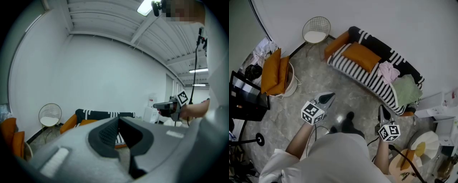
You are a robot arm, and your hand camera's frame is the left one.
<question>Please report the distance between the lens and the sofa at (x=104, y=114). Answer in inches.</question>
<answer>Its depth is about 49.2 in.</answer>
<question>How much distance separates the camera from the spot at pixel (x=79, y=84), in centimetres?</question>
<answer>The spot at pixel (x=79, y=84) sits about 111.4 cm away.</answer>
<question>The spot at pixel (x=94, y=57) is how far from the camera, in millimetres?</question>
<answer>It's roughly 1178 mm from the lens.</answer>
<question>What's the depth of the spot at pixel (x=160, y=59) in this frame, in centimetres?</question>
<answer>The depth is 158.0 cm.</answer>
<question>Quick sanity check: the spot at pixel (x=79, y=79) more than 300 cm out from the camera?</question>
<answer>No</answer>
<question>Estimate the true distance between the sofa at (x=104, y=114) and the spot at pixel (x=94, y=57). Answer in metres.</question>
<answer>Close to 1.481 m.</answer>
